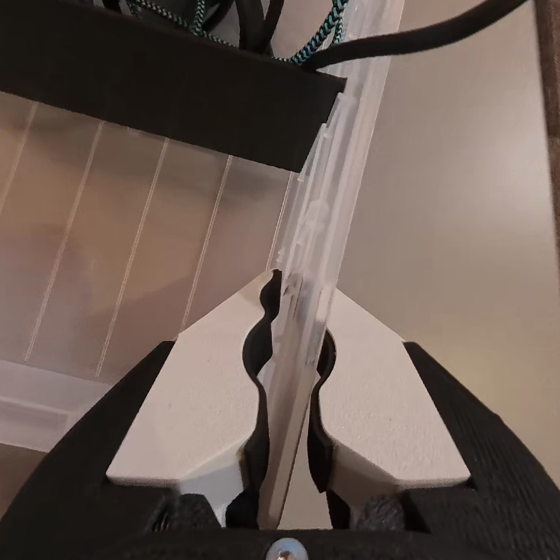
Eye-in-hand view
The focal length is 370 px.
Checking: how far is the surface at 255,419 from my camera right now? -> Looks like 0.073 metres.
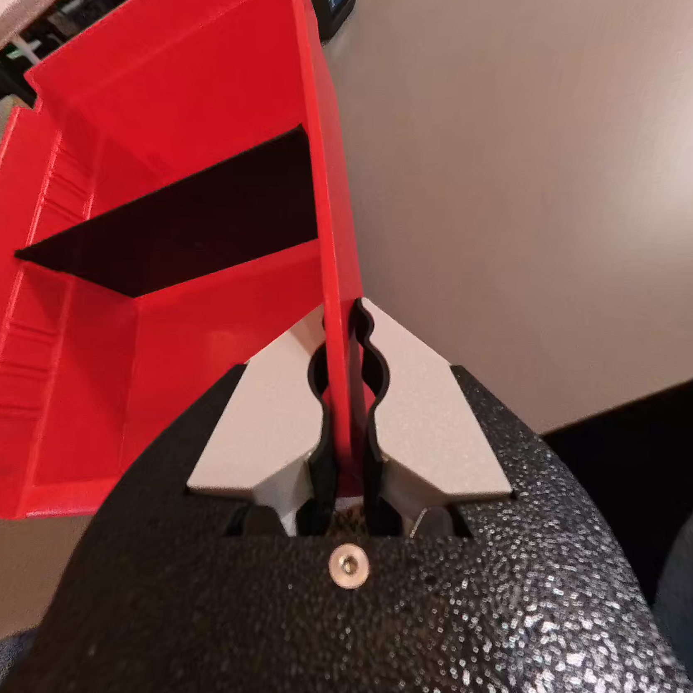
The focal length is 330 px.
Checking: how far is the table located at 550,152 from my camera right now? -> Looks like 0.247 metres.
